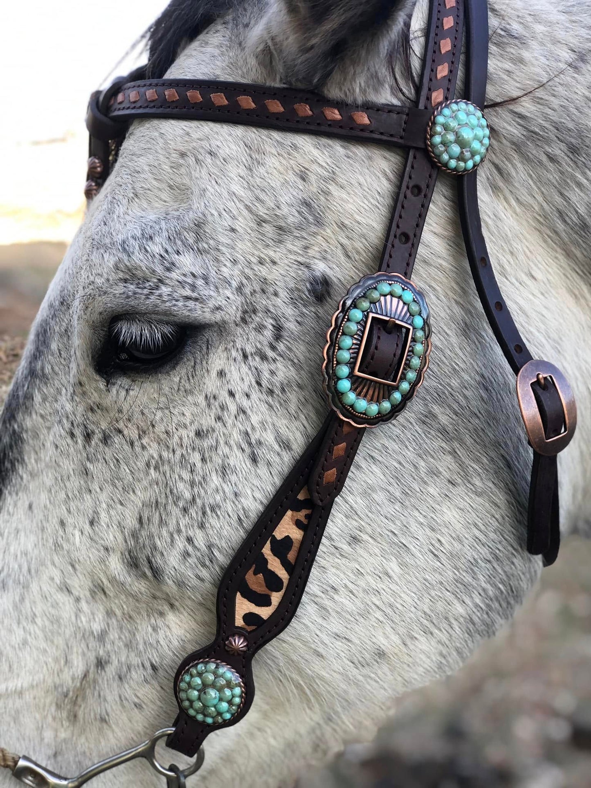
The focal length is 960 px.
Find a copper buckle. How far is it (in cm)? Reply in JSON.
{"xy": [534, 411], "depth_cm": 48.6}
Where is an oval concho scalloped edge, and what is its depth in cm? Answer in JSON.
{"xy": [351, 346], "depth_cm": 47.4}
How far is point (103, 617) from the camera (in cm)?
53.1
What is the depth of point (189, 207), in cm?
49.5
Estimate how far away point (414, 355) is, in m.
0.482
